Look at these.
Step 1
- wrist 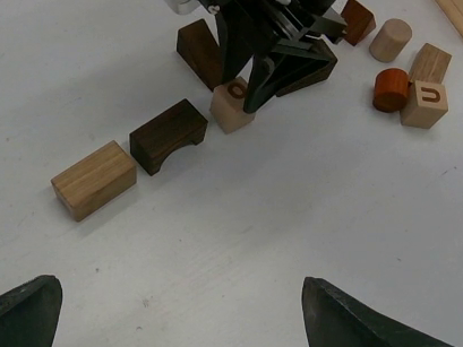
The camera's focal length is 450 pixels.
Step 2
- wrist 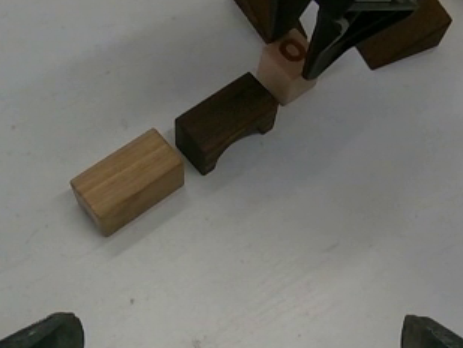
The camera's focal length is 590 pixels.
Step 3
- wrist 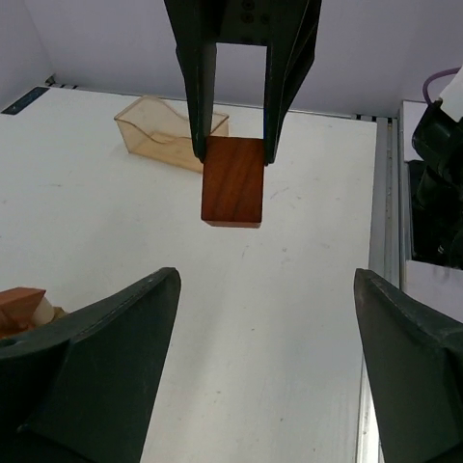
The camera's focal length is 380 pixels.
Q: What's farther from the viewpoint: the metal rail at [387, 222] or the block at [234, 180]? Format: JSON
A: {"value": "metal rail"}
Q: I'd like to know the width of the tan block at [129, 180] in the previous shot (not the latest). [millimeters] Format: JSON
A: {"value_mm": 38}
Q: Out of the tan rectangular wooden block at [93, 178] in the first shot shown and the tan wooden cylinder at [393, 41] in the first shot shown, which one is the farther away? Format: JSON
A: {"value": "tan wooden cylinder"}
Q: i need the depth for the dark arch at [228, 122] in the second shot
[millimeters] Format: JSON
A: {"value_mm": 356}
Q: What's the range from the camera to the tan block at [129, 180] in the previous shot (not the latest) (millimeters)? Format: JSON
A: {"value_mm": 334}
